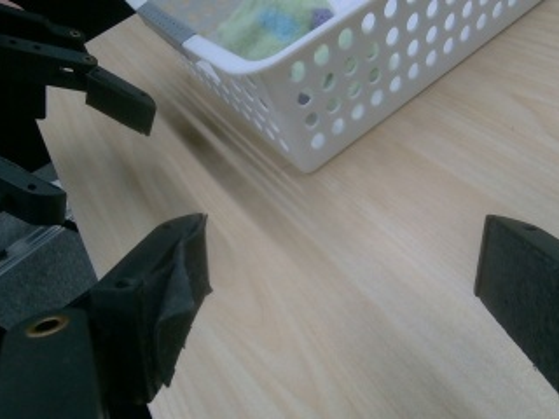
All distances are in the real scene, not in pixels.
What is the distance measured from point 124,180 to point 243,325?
0.522 feet

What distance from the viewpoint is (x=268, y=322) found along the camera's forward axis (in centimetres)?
18.6

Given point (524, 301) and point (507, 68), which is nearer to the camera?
point (524, 301)

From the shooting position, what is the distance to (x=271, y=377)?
170 millimetres

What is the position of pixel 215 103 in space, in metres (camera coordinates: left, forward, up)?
(0.050, 0.309, 0.085)

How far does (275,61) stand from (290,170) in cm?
8.8

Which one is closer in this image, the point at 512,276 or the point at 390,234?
the point at 512,276

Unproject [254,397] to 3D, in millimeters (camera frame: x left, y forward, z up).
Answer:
(11, 167, -82)

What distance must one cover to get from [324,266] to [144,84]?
0.270 m

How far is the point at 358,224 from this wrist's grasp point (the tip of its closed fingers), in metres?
0.093

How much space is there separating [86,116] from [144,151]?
0.342 feet

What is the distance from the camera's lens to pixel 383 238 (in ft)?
0.627

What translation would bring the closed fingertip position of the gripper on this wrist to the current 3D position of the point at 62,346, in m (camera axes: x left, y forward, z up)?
(0.049, -0.052, -0.014)

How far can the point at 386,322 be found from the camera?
0.546 feet

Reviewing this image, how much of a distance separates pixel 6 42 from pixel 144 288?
207 mm

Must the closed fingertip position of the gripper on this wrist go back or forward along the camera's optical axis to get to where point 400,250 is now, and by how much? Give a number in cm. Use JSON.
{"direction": "forward", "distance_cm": 7.2}

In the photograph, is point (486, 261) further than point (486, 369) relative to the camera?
No

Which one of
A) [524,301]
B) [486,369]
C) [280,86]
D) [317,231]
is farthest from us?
[317,231]

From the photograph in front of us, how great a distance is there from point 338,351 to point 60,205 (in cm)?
13.6

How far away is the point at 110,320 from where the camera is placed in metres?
0.066

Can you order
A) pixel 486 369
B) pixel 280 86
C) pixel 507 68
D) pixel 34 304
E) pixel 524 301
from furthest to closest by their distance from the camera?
pixel 34 304
pixel 507 68
pixel 280 86
pixel 486 369
pixel 524 301

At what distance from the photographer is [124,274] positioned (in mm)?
70

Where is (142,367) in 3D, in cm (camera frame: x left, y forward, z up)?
(2.3, 6.7, -2.7)

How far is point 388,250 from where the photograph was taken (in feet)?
0.611

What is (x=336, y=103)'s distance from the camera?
204 millimetres

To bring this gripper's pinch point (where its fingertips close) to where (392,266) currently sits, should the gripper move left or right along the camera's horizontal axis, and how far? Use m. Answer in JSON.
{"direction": "right", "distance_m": 0.038}

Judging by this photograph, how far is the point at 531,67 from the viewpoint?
0.223m
